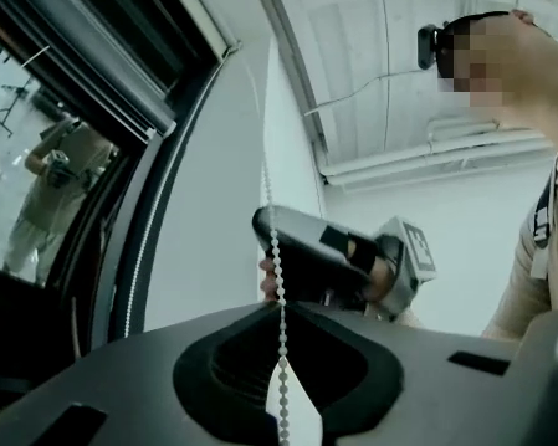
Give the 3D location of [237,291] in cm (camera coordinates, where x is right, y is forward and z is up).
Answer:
(-5.4, 24.0, -9.1)

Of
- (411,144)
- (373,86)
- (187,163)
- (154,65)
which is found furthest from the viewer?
(411,144)

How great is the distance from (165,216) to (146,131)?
22.5cm

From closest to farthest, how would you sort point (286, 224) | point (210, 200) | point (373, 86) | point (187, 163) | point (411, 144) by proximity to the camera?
1. point (286, 224)
2. point (210, 200)
3. point (187, 163)
4. point (373, 86)
5. point (411, 144)

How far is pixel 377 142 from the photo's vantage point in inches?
68.22

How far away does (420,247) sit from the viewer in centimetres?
16.1

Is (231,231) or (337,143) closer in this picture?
(231,231)

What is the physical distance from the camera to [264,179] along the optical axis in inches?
11.88

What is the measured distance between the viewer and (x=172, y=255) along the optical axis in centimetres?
30.9

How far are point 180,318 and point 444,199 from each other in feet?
7.45

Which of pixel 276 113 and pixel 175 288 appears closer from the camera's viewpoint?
pixel 175 288

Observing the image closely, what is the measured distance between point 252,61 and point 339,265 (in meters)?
0.75

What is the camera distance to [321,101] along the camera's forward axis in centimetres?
115.0

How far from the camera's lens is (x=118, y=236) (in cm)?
29.5

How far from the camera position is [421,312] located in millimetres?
1285

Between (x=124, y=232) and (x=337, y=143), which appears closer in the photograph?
(x=124, y=232)

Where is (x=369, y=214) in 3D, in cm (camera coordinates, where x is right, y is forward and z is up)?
(90.0, 175.8, 8.0)

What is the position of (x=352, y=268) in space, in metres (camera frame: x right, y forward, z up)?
(0.058, 0.142, -0.037)

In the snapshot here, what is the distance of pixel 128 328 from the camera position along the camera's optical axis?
9.93 inches

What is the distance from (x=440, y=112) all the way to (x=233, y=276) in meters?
2.19

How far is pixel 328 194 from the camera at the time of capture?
6.510ft

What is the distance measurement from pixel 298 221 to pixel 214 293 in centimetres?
18.2

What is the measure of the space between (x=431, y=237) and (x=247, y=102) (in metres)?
1.89
